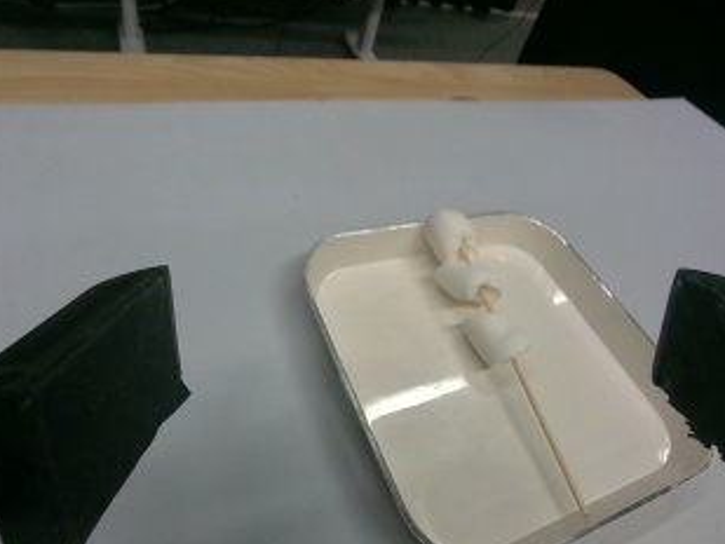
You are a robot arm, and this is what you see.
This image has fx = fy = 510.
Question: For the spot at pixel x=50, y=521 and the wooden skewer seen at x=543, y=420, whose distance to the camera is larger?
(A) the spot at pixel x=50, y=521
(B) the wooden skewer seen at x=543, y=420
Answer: B

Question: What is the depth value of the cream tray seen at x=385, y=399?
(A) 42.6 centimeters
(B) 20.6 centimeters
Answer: B

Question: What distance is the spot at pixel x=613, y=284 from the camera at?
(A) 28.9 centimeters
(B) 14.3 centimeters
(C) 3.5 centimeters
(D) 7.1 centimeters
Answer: A

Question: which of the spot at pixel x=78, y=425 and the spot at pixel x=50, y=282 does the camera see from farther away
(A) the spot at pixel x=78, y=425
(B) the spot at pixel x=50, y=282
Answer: B

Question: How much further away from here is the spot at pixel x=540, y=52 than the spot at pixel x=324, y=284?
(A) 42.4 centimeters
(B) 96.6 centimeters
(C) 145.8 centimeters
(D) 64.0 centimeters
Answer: B

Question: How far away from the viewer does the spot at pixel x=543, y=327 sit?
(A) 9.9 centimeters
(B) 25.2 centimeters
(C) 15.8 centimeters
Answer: B

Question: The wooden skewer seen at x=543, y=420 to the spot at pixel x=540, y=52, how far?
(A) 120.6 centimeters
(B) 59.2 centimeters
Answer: A

